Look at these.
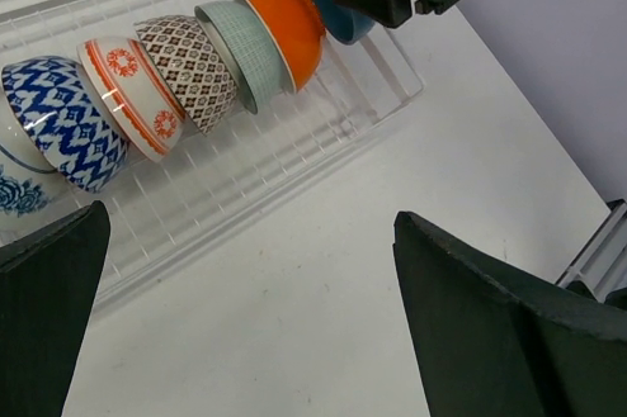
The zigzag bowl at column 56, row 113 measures 4.8 cm across.
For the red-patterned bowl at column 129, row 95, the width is 4.6 cm.
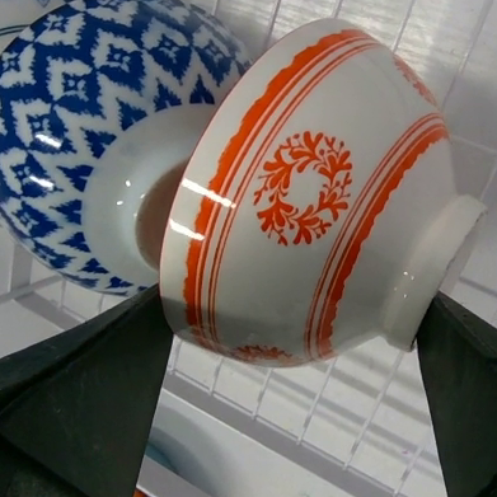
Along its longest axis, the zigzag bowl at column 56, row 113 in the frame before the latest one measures 10.3 cm.
